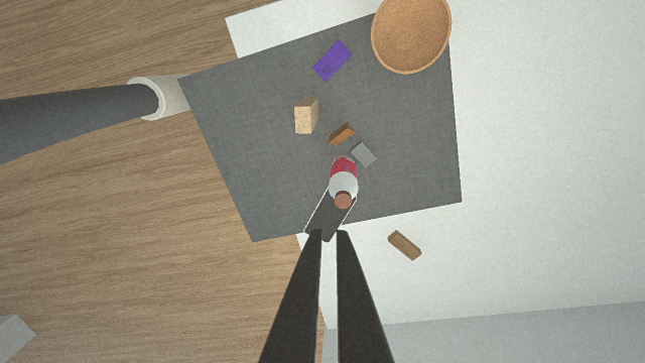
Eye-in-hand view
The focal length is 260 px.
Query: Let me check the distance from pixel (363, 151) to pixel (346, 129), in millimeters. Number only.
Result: 83
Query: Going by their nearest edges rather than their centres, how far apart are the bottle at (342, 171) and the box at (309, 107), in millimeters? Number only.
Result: 96
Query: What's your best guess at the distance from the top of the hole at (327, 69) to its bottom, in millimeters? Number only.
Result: 8
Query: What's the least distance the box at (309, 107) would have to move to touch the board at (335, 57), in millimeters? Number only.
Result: 32
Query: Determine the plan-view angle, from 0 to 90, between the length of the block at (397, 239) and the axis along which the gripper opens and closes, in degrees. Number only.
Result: 39
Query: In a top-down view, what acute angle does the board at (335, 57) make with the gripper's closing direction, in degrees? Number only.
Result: 45
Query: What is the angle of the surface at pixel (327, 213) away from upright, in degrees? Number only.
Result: 90
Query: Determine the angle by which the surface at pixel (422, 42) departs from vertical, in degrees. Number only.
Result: 54
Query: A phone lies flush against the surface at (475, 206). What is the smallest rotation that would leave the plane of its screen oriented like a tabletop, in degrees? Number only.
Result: 0
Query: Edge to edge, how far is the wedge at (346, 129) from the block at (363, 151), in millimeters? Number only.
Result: 21
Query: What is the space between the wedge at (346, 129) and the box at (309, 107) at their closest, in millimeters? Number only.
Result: 44
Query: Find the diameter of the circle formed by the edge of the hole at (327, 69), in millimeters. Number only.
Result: 17
